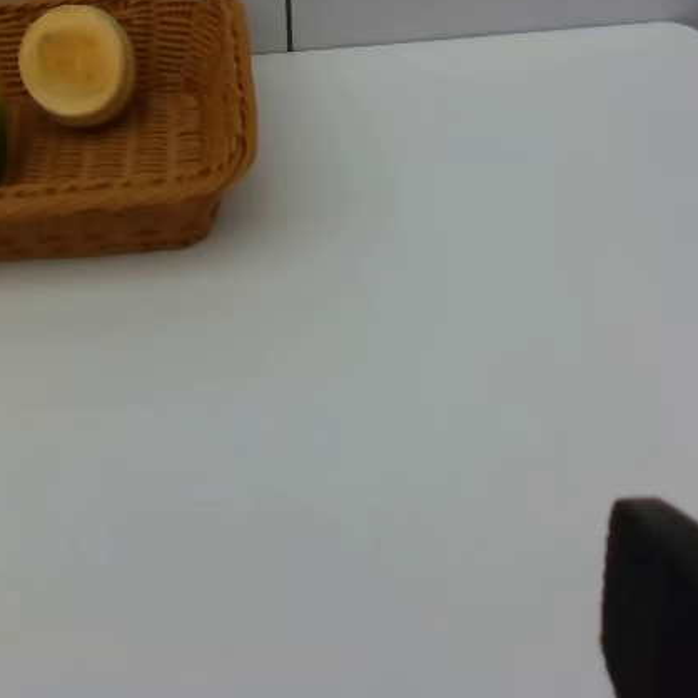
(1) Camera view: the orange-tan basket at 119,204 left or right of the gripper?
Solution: left
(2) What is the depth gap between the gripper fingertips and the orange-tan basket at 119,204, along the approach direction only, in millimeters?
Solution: 367
